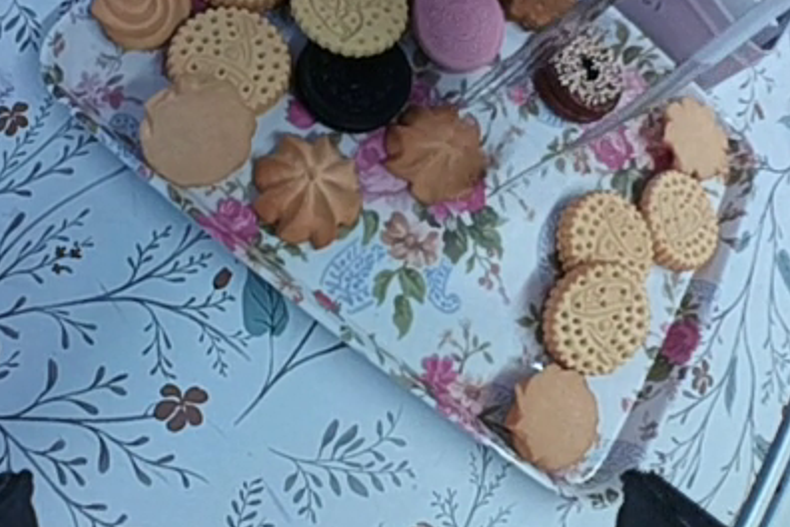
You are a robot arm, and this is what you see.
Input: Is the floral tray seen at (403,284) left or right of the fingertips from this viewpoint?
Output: Right
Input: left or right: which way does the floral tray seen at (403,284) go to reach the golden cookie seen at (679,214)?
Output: Right
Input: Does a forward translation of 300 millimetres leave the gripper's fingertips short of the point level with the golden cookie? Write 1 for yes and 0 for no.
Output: 0
